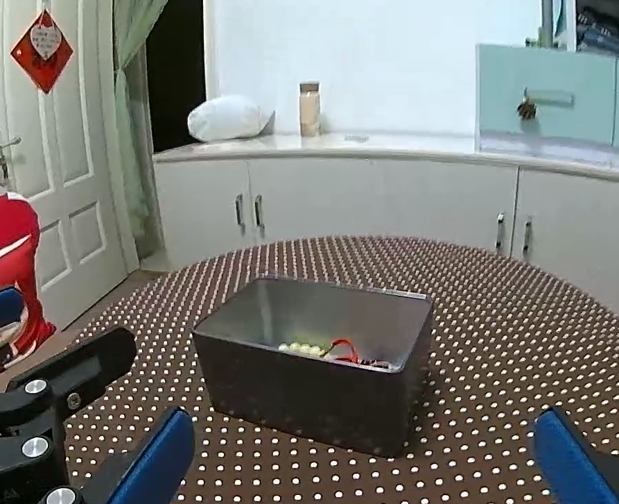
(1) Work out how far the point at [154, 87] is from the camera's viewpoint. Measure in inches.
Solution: Approx. 94.6in
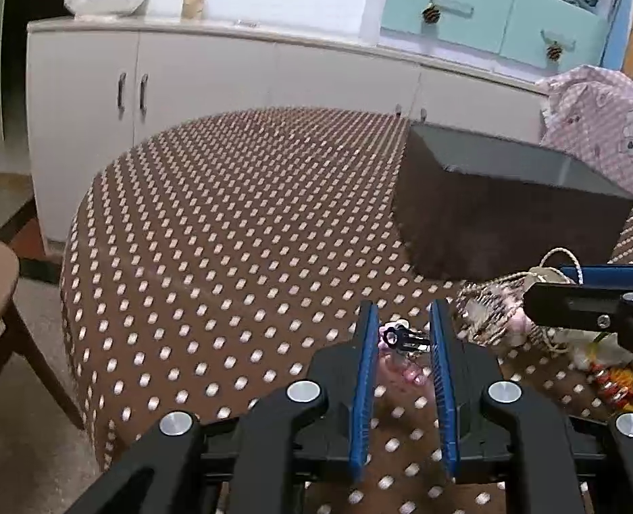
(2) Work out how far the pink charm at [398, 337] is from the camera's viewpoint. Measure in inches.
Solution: Approx. 5.0in
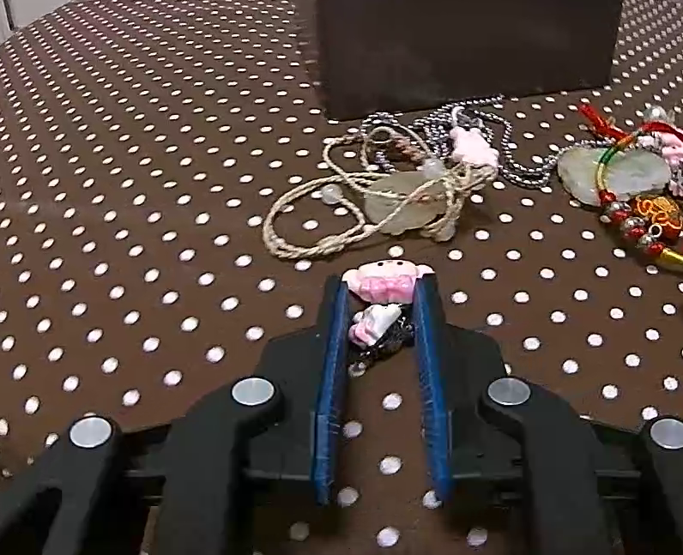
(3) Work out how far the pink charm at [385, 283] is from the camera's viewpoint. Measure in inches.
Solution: Approx. 5.1in
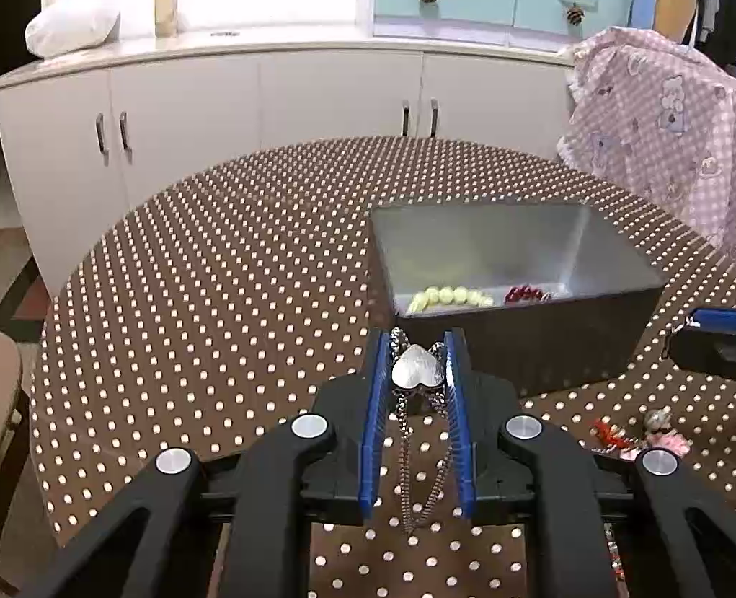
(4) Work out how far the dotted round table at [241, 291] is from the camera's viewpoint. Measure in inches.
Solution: Approx. 11.3in
